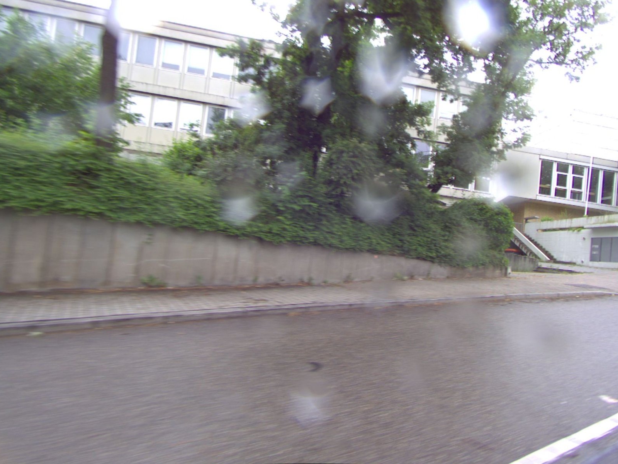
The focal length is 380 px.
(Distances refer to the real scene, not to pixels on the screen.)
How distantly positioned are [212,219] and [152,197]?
49.0 inches

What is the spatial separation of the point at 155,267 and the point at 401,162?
22.9 ft

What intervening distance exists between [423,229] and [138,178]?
858cm

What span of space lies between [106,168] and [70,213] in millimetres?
1166

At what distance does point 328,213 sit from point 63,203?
6.03m

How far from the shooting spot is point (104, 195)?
720 cm

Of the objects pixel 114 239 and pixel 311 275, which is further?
pixel 311 275

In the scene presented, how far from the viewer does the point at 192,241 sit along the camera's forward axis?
7978 mm

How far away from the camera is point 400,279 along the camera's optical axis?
10652 mm

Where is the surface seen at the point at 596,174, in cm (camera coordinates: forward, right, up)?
(3302, 2520, 484)

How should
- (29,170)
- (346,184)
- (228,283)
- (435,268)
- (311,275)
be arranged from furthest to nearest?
(435,268) > (346,184) > (311,275) > (228,283) > (29,170)

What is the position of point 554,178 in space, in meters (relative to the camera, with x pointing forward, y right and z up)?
(37.81, 24.57, 5.19)

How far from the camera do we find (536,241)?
2967cm

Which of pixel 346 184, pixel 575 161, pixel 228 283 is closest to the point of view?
pixel 228 283

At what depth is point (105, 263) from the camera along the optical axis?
284 inches

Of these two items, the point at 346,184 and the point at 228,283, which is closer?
the point at 228,283

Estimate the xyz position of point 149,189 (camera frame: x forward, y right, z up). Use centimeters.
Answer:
(787, -327, 84)

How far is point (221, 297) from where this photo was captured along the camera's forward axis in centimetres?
688

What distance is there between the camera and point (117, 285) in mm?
7279

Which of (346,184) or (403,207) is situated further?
(403,207)

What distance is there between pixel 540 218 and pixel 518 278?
20.2 m

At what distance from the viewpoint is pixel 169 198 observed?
790 centimetres

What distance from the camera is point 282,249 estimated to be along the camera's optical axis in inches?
358
